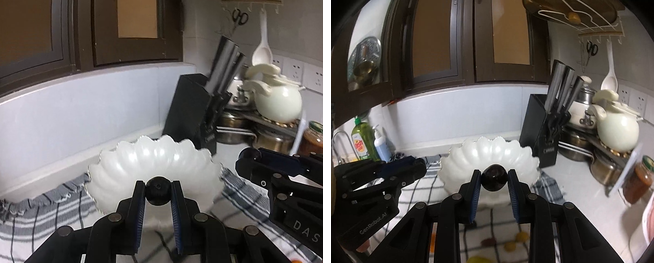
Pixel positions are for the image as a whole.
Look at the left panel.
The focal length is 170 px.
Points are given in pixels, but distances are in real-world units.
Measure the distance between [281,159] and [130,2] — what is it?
0.564 m

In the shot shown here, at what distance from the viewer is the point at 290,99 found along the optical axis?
0.345 metres

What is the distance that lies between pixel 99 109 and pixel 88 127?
0.179 feet

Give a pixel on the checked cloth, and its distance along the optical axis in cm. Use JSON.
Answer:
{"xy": [31, 219], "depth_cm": 25.2}

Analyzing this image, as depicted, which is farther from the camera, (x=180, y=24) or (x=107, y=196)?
(x=180, y=24)

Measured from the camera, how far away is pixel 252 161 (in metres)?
0.131

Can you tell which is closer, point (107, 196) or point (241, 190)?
point (107, 196)

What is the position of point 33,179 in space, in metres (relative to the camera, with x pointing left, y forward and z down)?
(0.319, 0.316, 0.114)

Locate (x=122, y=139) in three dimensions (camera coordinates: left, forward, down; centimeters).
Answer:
(11.2, 48.0, 2.4)

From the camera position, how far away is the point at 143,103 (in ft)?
1.618

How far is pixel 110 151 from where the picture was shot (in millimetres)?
397

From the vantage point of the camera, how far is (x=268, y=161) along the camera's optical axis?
14.0 cm

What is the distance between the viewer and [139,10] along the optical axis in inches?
17.78

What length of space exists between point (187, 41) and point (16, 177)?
70.6cm

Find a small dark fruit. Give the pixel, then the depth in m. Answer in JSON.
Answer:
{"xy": [158, 190], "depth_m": 0.114}

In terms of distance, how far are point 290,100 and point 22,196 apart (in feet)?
2.412

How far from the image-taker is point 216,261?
4.4cm

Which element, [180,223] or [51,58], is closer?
[180,223]

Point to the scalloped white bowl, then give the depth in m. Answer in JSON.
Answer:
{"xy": [154, 159], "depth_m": 0.436}

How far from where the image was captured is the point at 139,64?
0.501 metres
